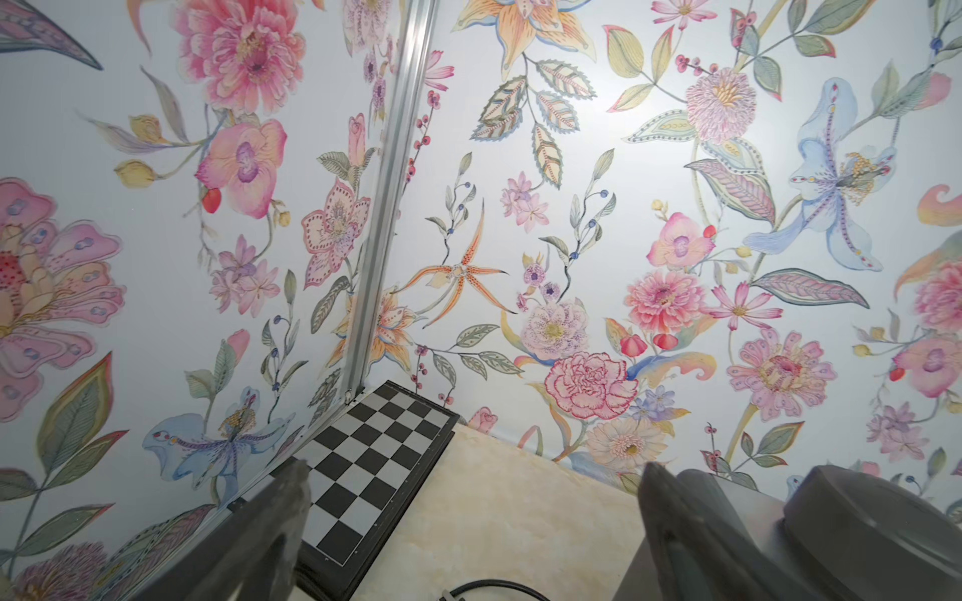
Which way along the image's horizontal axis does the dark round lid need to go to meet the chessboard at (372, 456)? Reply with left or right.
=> Left.
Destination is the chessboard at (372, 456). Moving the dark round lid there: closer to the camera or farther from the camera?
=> Farther.
